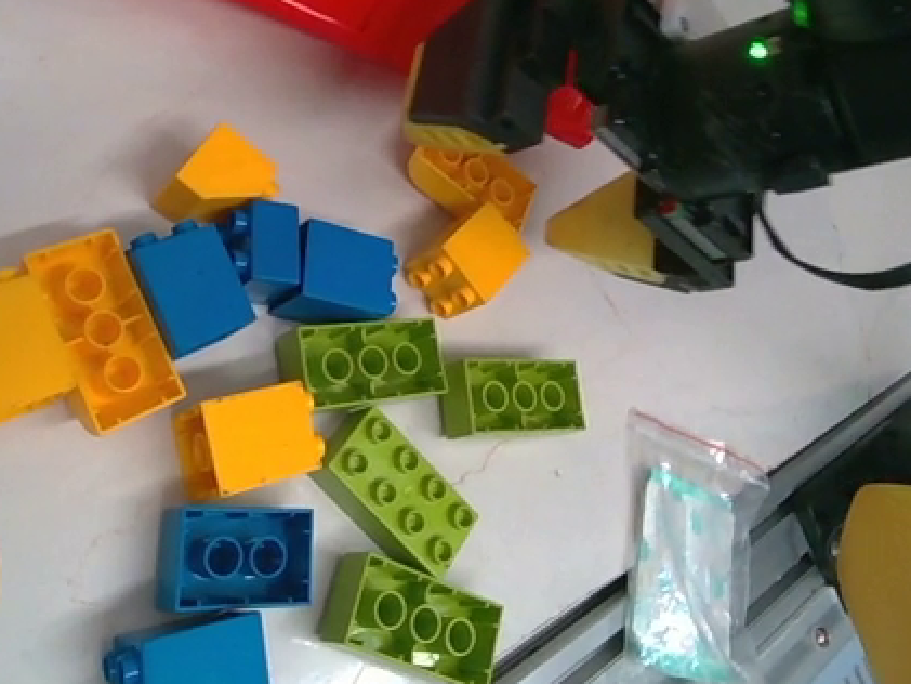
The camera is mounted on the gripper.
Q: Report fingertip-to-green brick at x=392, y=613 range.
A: About 0.238 m
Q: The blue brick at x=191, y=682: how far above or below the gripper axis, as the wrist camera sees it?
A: Down by 0.161 m
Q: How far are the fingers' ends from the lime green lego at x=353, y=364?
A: About 0.236 m
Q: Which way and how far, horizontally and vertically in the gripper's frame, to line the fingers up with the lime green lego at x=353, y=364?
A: Left by 0.021 m, down by 0.121 m
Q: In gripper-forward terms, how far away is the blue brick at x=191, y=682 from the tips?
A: About 0.096 m
